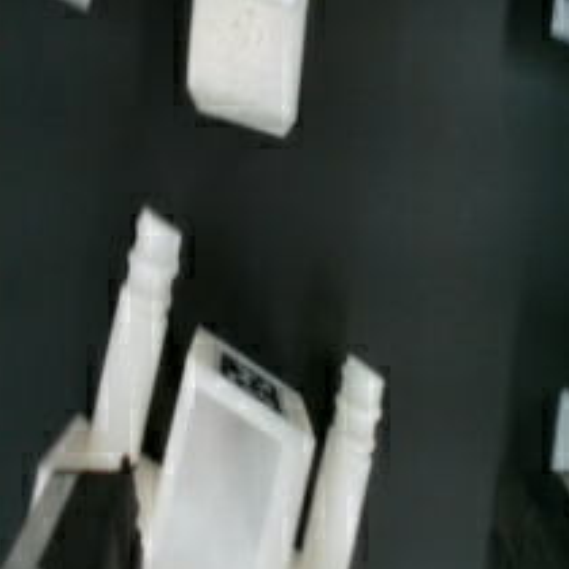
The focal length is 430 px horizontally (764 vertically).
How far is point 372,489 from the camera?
160mm

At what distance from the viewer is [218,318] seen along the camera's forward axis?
15.0 centimetres

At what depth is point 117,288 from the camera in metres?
0.146

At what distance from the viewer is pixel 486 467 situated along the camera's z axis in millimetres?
164

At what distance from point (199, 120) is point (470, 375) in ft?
0.368

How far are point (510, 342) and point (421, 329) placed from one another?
35 mm

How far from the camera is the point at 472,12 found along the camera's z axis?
0.505ft

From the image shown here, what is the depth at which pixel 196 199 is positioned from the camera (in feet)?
0.483

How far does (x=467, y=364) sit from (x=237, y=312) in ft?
0.284

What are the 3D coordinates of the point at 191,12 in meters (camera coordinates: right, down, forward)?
(-0.031, -0.051, 0.144)

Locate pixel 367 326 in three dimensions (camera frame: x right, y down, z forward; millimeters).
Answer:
(30, 9, 156)

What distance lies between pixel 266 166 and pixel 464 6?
7.8 centimetres

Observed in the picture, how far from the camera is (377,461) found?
15.9cm

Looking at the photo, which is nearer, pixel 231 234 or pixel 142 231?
pixel 142 231

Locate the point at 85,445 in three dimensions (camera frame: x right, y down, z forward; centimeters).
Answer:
(-6.3, 2.9, 13.7)

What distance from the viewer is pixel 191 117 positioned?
146mm

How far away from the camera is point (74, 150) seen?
142mm

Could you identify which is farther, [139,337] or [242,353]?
[242,353]

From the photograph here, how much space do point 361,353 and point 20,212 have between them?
11.9 cm

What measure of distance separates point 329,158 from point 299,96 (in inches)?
0.64
